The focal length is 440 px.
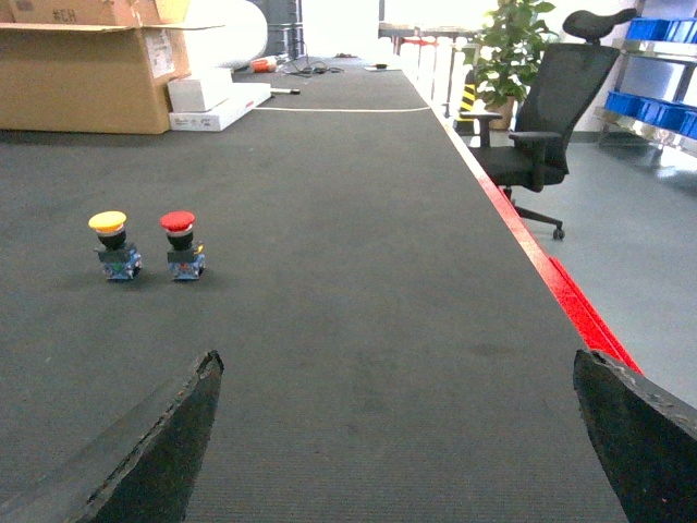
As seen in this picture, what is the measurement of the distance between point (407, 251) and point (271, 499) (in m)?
0.39

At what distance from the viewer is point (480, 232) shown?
67.4cm

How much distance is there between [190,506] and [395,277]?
0.34 m

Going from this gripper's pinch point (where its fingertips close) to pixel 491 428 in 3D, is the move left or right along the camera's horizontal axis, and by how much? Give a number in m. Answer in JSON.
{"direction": "right", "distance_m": 0.101}

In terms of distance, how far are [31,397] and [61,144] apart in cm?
89.9

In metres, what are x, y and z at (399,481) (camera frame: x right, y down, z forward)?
(0.031, 0.151, 0.314)

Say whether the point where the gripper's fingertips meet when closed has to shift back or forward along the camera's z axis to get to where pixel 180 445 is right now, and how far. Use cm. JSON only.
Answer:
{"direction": "back", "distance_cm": 2.0}

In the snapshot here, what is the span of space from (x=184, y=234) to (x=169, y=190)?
0.35m

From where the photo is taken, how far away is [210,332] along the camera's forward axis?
1.474 feet

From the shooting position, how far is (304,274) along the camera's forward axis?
1.814 ft

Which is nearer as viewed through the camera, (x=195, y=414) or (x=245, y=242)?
(x=195, y=414)

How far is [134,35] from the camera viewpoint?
1010 mm

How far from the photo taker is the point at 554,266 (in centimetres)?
59.1

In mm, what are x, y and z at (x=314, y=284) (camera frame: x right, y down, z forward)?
(-51, 15, 532)

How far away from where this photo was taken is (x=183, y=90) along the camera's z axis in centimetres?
112.6

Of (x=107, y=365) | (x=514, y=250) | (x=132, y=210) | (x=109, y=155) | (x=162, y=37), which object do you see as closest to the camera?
(x=107, y=365)

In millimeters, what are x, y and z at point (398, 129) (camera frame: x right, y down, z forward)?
(117, -398, 1211)

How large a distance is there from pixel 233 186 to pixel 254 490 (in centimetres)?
62.5

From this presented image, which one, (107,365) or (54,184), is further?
(54,184)

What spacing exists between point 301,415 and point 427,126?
1.04m

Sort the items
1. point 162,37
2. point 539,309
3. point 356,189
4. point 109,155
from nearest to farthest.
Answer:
1. point 539,309
2. point 356,189
3. point 109,155
4. point 162,37

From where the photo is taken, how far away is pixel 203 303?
49.3cm

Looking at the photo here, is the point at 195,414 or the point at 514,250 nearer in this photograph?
the point at 195,414

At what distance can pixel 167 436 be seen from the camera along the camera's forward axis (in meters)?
0.08

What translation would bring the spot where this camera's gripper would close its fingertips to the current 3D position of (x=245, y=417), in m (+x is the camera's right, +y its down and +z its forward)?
(-0.100, 0.097, 0.258)

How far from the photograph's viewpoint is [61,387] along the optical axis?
384 mm

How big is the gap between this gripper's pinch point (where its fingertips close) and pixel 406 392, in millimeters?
296
